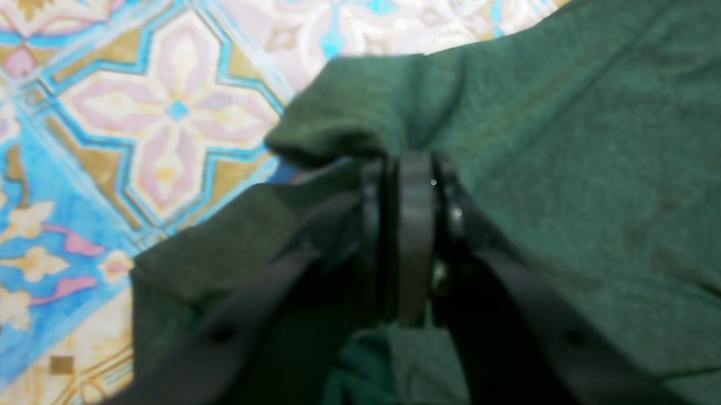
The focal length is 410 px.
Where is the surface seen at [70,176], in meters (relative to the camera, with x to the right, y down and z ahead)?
(-0.114, -0.010, 0.176)

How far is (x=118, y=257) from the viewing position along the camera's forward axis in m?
0.173

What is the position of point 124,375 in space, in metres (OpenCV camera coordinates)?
(-0.089, 0.066, 0.166)

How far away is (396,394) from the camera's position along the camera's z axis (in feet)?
0.527

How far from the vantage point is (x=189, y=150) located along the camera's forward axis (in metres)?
0.182

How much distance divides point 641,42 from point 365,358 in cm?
21.8

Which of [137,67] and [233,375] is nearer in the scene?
[233,375]

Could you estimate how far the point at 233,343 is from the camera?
64 mm

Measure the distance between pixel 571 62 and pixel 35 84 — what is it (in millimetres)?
238

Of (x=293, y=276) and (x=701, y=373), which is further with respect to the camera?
(x=701, y=373)

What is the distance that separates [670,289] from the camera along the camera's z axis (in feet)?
0.588

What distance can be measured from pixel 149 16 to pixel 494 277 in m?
0.188

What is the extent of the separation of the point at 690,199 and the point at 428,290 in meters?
0.176

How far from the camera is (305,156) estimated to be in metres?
0.171

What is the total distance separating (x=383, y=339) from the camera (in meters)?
0.164

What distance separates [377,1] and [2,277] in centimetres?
19.3

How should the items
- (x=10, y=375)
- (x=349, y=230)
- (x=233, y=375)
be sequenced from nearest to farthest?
(x=233, y=375)
(x=349, y=230)
(x=10, y=375)

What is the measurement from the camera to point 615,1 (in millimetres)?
210

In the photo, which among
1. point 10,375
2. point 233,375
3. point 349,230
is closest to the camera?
point 233,375

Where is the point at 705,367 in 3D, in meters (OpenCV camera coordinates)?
(0.163, 0.078, 0.174)

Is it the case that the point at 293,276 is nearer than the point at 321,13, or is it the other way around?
the point at 293,276

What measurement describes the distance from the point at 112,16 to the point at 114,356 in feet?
0.459

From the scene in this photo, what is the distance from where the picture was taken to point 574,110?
0.631 ft
